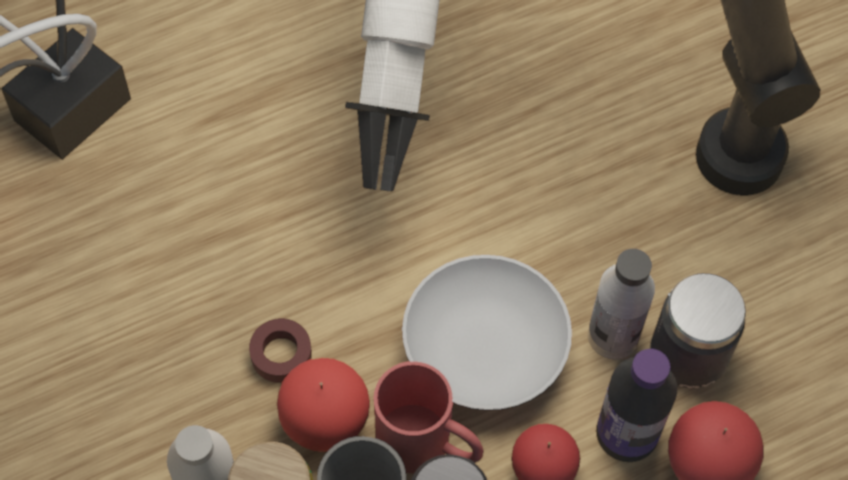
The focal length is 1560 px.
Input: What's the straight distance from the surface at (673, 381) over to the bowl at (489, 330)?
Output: approx. 0.21 m
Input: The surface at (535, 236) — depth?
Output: approx. 1.50 m
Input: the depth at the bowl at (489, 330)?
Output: approx. 1.45 m
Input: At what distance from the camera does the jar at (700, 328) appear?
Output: approx. 1.34 m
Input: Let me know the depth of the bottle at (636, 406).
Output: approx. 1.29 m
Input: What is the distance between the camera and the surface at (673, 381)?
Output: approx. 1.31 m
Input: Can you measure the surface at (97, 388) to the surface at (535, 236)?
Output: approx. 0.43 m
